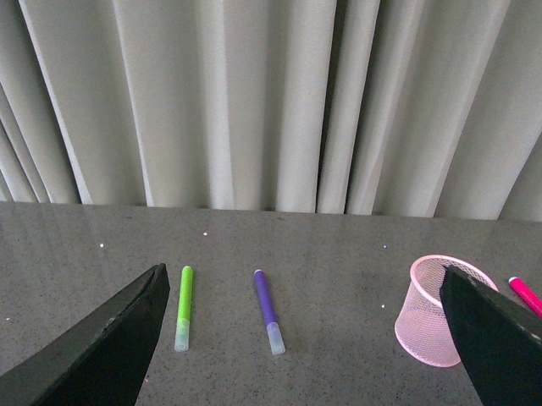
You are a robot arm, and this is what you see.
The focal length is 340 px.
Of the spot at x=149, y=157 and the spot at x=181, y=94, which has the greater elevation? spot at x=181, y=94
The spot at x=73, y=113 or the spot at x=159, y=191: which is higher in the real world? spot at x=73, y=113
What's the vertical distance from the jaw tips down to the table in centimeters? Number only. 27.9
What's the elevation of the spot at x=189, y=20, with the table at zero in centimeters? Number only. 32.8
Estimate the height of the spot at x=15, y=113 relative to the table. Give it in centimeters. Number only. 18.4
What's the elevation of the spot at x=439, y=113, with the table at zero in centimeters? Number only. 20.9
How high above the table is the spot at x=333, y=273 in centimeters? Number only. 0.0
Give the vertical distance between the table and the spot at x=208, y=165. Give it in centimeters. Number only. 8.4
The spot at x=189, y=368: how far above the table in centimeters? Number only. 0.0
